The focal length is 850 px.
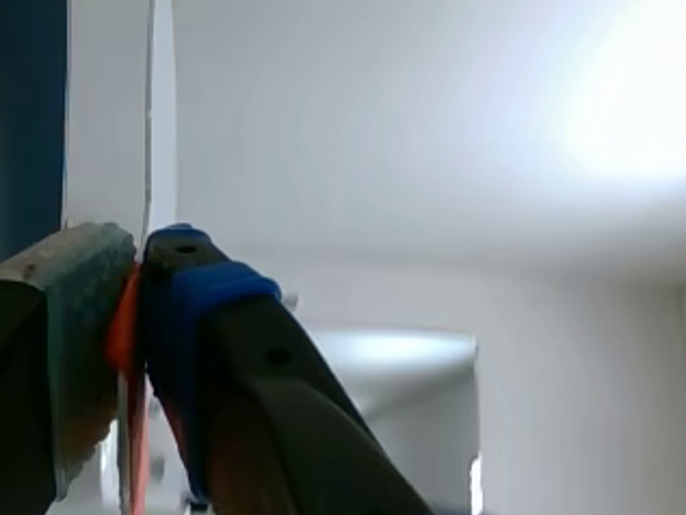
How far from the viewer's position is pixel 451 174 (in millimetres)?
2103

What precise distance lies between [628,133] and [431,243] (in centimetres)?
77.5

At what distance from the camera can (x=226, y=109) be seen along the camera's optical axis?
1.816 metres

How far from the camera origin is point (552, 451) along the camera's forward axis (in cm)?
262.8

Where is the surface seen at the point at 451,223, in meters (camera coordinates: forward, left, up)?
(2.398, -0.290, 0.093)

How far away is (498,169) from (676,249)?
750 mm

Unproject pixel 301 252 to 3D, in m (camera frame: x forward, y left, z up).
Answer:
(2.616, 0.131, 0.017)

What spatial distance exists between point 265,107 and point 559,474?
1.481 metres

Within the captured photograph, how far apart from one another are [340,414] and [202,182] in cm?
213.6

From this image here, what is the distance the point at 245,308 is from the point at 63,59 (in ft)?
1.689

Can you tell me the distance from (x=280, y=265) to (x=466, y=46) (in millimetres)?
1255

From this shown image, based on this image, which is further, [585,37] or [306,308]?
[306,308]

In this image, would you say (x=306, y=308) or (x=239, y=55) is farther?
(x=306, y=308)

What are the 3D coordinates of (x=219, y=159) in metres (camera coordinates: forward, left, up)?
(2.038, 0.301, 0.239)

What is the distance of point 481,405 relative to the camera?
2646 mm

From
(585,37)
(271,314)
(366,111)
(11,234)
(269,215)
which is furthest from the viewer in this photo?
(269,215)

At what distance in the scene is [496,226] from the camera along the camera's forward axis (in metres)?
2.406

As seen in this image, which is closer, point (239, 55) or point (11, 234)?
point (11, 234)

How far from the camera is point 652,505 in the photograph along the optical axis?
261.3 centimetres

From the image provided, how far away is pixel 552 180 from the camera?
2.123 meters

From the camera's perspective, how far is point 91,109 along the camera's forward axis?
179.8 cm

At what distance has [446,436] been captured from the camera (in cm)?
279.1

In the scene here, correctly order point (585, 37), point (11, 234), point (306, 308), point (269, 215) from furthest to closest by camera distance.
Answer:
point (306, 308)
point (269, 215)
point (585, 37)
point (11, 234)
